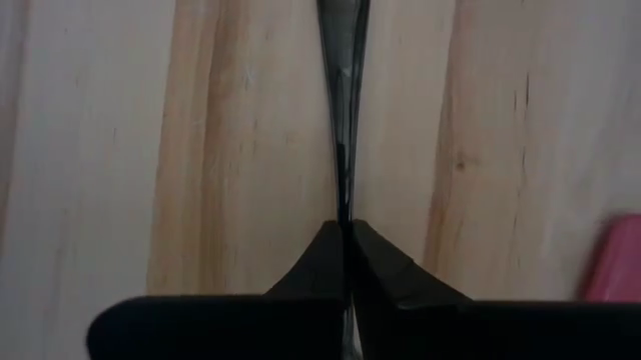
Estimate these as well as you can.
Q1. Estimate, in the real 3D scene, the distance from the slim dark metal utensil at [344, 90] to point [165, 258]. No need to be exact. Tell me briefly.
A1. distance from the slim dark metal utensil at [344, 90] to point [165, 258] is roughly 8 centimetres

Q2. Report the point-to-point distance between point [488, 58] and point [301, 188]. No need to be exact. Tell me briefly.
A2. As the crow flies, point [488, 58] to point [301, 188] is 8 centimetres.

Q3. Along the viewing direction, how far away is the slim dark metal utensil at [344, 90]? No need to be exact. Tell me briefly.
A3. In camera coordinates, the slim dark metal utensil at [344, 90] has a depth of 11 centimetres.

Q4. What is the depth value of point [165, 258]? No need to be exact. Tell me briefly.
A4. Along the camera's viewing axis, point [165, 258] is 11 centimetres out.

